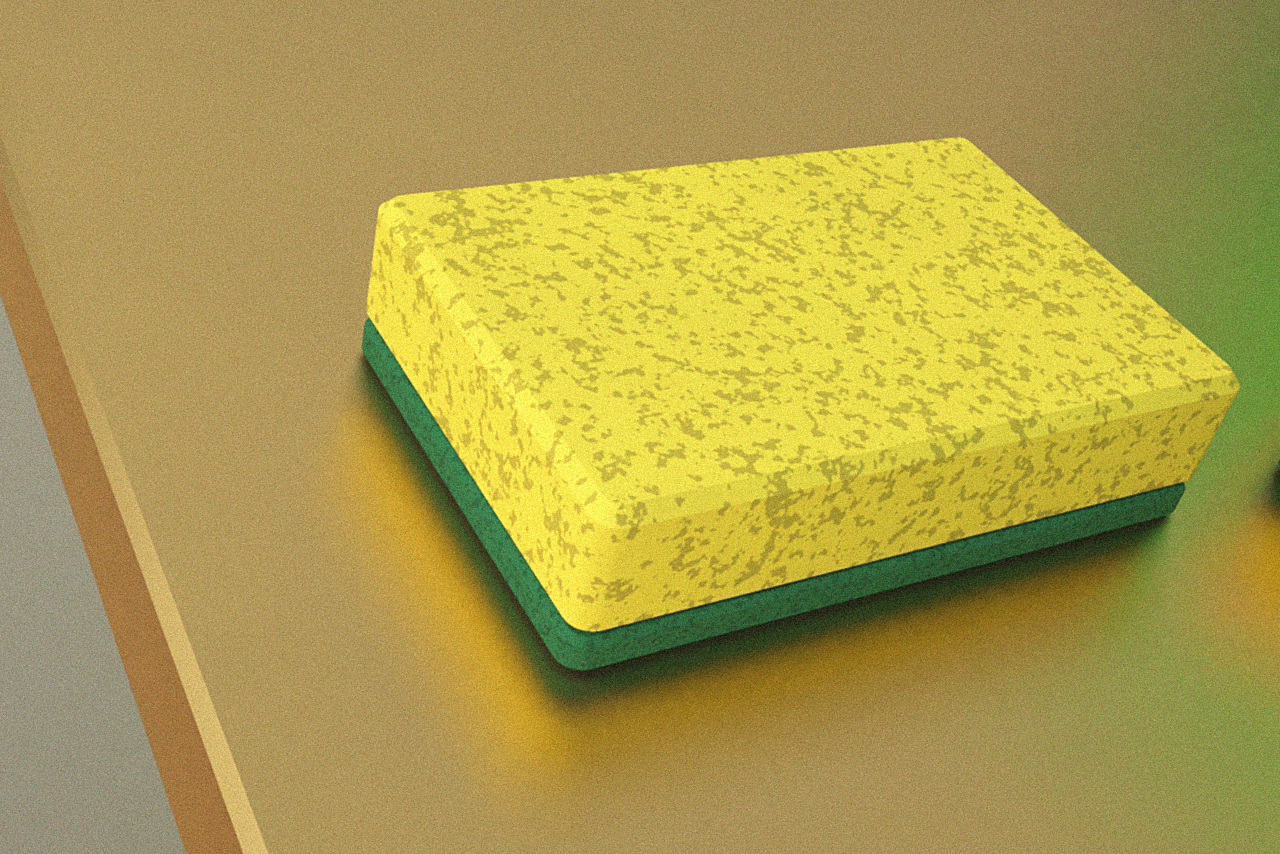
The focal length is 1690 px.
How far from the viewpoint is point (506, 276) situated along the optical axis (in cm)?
22.8

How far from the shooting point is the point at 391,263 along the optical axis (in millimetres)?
237

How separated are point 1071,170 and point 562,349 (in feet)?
0.56

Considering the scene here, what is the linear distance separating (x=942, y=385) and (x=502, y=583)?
2.56 inches

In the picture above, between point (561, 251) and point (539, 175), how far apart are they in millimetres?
72

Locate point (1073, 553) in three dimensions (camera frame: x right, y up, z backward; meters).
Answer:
(0.064, -0.019, -0.251)

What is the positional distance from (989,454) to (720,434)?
0.129 feet

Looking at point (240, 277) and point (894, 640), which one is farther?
point (240, 277)

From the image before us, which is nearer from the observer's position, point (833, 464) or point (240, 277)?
point (833, 464)

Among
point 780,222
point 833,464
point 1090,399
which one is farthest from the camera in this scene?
point 780,222

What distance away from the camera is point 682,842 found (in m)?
0.20

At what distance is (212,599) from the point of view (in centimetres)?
20.9

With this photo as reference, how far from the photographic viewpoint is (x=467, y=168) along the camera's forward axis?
0.30 metres

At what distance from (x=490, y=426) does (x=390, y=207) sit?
0.04 metres

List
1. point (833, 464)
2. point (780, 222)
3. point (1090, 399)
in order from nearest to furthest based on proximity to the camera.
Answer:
point (833, 464) → point (1090, 399) → point (780, 222)

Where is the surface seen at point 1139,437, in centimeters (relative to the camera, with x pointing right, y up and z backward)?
(7.1, -0.2, -24.2)

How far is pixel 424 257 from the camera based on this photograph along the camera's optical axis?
229mm

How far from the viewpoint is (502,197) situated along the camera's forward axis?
244 millimetres

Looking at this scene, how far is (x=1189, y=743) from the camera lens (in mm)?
224

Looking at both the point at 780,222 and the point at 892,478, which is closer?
the point at 892,478

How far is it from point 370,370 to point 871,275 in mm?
75

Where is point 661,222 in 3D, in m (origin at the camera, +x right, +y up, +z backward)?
(0.003, 0.030, -0.247)

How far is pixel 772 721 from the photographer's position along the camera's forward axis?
212 millimetres
